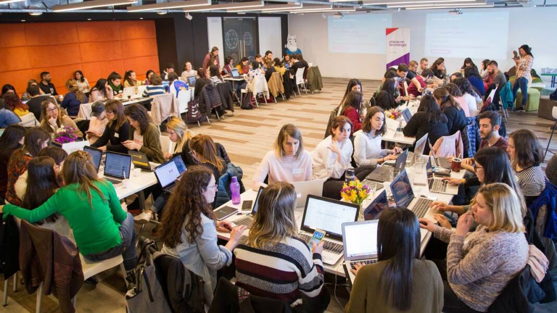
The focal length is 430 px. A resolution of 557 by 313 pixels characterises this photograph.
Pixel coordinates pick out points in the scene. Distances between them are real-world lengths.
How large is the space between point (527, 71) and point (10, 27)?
1185 centimetres

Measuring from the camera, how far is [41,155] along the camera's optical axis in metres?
3.62

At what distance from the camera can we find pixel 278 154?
4008 millimetres

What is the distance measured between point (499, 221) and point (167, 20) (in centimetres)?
1229

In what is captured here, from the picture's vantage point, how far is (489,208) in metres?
2.48

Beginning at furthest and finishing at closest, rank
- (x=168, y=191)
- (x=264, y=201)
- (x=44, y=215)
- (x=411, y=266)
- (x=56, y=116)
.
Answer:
(x=56, y=116), (x=168, y=191), (x=44, y=215), (x=264, y=201), (x=411, y=266)

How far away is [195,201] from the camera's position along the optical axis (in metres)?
2.76

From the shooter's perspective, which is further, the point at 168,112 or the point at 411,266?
the point at 168,112

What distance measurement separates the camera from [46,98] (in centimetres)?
723

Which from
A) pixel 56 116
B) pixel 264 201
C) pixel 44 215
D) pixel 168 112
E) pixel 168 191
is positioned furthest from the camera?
pixel 168 112

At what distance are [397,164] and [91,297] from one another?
9.61 ft

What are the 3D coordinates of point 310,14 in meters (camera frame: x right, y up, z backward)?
(1.27, 5.60, -17.14)

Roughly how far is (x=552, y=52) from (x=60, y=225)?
13.7 meters

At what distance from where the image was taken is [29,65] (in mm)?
10461

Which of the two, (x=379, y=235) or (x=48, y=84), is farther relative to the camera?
(x=48, y=84)

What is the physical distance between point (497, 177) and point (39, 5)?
940cm

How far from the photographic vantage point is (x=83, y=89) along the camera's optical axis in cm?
1021

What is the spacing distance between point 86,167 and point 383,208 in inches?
87.9

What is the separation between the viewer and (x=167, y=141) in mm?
5320

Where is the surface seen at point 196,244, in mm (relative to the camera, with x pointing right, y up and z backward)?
(-528, -571, -2812)

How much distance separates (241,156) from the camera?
7363 millimetres

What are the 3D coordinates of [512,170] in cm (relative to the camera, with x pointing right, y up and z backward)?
(176, -11, -326)

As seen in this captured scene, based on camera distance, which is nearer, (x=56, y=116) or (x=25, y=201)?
(x=25, y=201)
